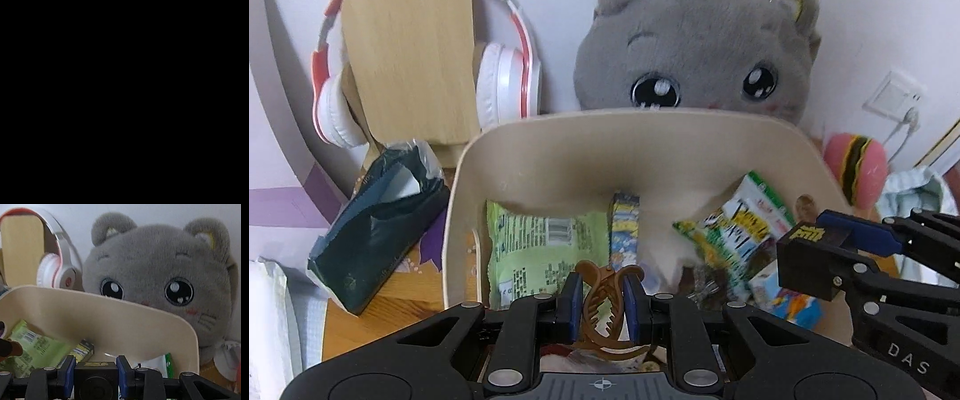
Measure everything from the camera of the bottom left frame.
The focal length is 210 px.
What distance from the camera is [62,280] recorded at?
14.36 inches

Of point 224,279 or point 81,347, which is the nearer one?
point 224,279

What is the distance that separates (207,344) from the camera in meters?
0.326

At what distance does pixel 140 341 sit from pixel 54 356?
135mm

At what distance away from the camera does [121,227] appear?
308 millimetres

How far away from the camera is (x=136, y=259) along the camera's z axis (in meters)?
0.291

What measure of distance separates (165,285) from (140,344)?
0.097 metres

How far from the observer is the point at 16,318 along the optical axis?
32.2 cm

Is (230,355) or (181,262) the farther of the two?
(230,355)

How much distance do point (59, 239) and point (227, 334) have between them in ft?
1.218

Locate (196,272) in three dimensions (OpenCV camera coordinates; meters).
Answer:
(0.108, -0.042, 0.277)

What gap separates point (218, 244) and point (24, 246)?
1.184ft

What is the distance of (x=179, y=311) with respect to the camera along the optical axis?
302 millimetres

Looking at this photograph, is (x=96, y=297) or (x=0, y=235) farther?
(x=0, y=235)

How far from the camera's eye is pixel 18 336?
28.6cm

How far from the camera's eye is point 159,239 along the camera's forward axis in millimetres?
282

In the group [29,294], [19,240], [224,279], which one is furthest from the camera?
[19,240]

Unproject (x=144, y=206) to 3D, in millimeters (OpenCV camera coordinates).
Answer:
(39, -150, 297)

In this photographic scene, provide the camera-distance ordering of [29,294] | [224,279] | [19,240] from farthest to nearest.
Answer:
[19,240], [29,294], [224,279]

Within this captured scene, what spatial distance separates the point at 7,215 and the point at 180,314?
39.8 centimetres

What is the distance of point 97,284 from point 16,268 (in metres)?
0.218

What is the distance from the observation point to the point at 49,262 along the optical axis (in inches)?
14.28

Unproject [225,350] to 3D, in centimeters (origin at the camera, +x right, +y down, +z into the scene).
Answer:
(20.7, 9.0, 35.8)
